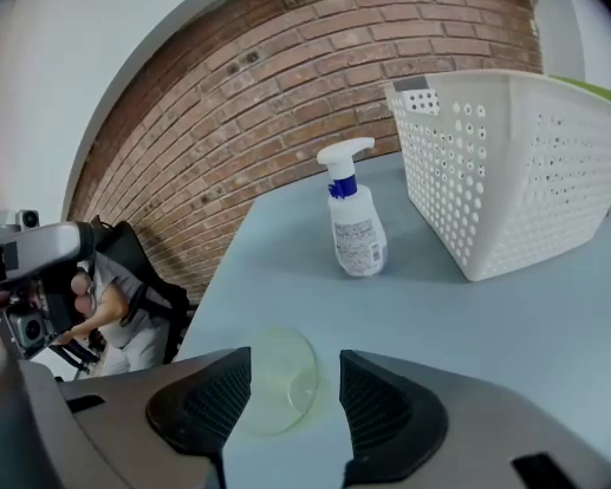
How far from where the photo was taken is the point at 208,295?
347mm

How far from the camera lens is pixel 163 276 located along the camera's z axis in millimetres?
1205

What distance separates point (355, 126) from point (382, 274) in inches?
20.58

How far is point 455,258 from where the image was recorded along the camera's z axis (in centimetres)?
19.8

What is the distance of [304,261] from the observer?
1.046 ft

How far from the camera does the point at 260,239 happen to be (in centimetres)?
43.9

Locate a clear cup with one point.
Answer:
(273, 398)

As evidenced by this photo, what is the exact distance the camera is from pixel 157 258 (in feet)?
3.453

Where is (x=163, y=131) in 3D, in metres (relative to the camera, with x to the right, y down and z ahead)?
(-0.551, -0.472, 0.537)

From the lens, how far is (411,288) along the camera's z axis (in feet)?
0.683

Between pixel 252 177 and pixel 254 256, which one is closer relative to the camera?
pixel 254 256

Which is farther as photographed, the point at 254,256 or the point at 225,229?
the point at 225,229

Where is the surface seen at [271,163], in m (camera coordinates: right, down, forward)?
(-0.124, -0.304, 0.636)

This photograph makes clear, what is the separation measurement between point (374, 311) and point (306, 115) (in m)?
0.600

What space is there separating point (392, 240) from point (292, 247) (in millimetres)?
190

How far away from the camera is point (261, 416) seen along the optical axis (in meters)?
0.146

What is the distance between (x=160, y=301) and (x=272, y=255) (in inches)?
36.50

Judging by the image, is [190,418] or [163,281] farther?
[163,281]
